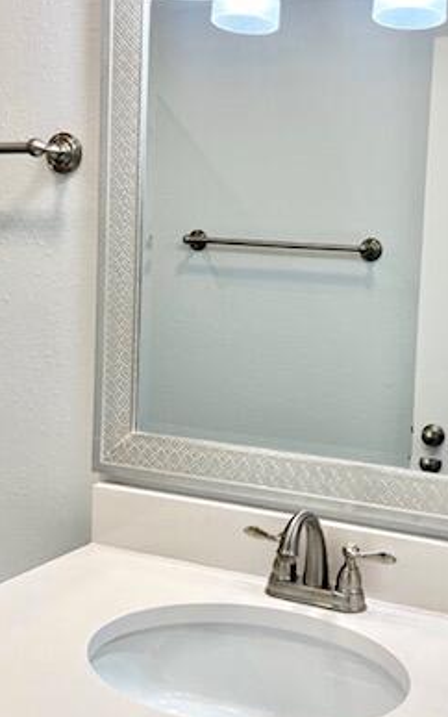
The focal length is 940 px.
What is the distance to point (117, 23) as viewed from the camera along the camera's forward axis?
135 cm

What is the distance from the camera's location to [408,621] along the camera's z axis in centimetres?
118

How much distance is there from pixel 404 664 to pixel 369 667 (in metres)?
0.08

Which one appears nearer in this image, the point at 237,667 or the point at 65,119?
the point at 237,667

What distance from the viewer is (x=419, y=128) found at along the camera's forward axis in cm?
121

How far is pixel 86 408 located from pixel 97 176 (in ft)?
1.18

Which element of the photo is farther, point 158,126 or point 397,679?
point 158,126

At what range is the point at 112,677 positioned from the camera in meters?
1.15

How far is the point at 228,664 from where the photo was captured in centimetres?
121

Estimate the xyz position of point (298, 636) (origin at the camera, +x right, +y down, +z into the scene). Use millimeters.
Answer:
(94, 350, 1187)

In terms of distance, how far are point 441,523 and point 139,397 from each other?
47 centimetres

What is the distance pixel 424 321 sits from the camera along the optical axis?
4.01ft

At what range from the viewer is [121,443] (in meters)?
1.42

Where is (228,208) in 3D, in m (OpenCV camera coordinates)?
(0.01, -0.21, 1.33)

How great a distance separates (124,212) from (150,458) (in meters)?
0.37

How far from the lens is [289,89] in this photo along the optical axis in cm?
128

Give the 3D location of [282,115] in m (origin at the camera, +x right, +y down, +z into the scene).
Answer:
(0.08, -0.33, 1.29)

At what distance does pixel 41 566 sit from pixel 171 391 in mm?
330

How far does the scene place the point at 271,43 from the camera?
4.19 ft

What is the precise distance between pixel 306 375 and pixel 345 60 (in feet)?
1.39

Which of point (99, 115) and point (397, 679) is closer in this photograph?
point (397, 679)
